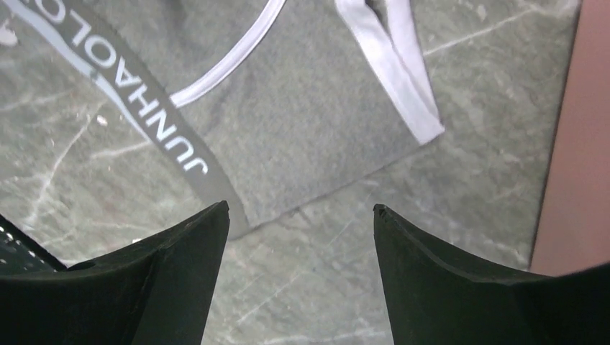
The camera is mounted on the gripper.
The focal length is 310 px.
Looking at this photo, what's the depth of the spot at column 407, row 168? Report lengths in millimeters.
Estimated at 238 mm.
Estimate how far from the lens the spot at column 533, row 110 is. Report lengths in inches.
It's 8.7 in away.
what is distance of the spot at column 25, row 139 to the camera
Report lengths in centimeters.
Its depth is about 24.0 cm.
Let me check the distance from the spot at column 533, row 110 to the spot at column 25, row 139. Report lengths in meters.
Roughly 0.381 m.
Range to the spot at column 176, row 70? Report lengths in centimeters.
21.8 cm or so.
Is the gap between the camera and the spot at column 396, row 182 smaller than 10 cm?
no
